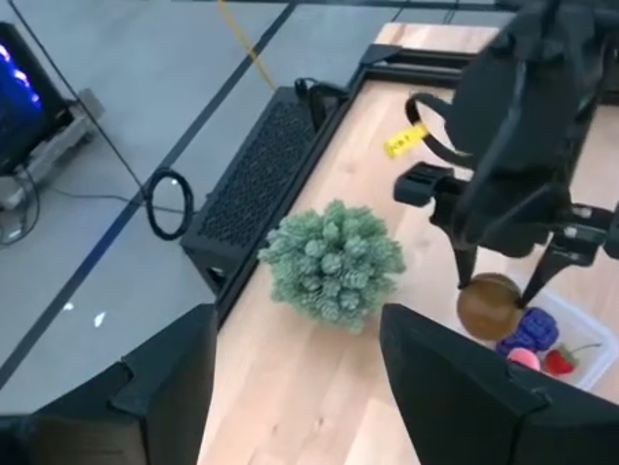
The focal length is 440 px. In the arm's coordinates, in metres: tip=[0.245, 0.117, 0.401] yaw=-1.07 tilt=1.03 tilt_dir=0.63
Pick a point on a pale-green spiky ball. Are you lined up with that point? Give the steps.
Pale-green spiky ball: pixel (334, 264)
Going straight down, the gripper lands: below the image
Gap right in the image ≈ 0.002 m
Gap up in the image ≈ 0.211 m
Image right, in the arm's axes = (cos(yaw), sin(yaw)) = (cos(-1.07), sin(-1.07)) = (0.480, -0.877)
Image up, in the arm's axes = (-sin(yaw), cos(yaw)) = (0.877, 0.480)
Move = gap right × image right + gap up × image up = 0.002 × (0.480, -0.877) + 0.211 × (0.877, 0.480) = (0.186, 0.100) m
New position = tip + move = (0.245, 0.117) + (0.186, 0.100) = (0.431, 0.217) m
Length of the move = √(0.186² + 0.100²) = 0.211 m
Lined up (within 0.02 m)? 0.211 ≥ 0.02, so no
